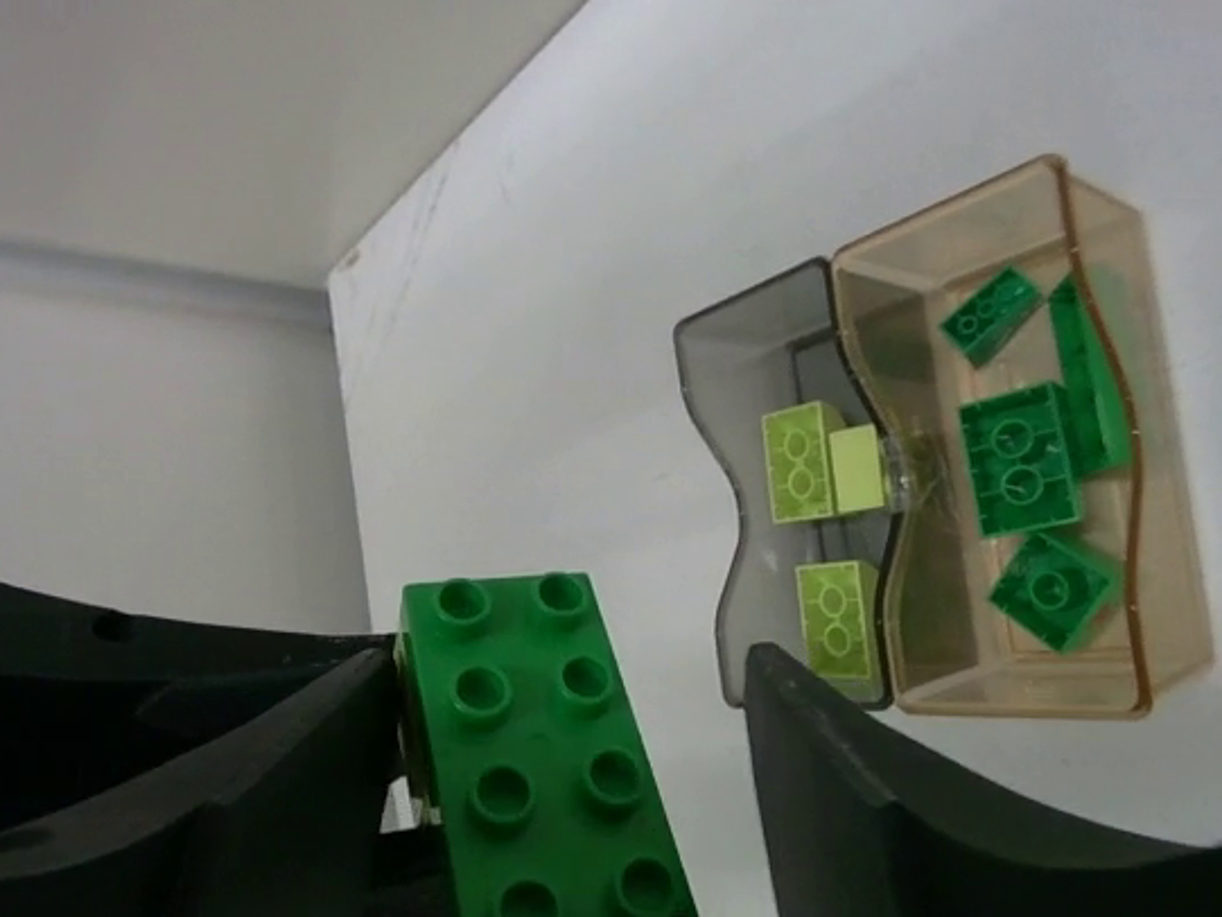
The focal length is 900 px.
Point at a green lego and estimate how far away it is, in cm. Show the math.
Position in the image: (570, 886)
Edge pixels: (437, 801), (645, 755)
Size in pixels = √((645 - 437)² + (801 - 755)²) = 213 px
True size ≈ 2.9 cm
Distance = focal length × true size / size in pixels = 900 × 2.9 / 213 = 12.3 cm
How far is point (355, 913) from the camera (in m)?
0.123
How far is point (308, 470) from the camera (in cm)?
88.2
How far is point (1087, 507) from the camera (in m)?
0.289
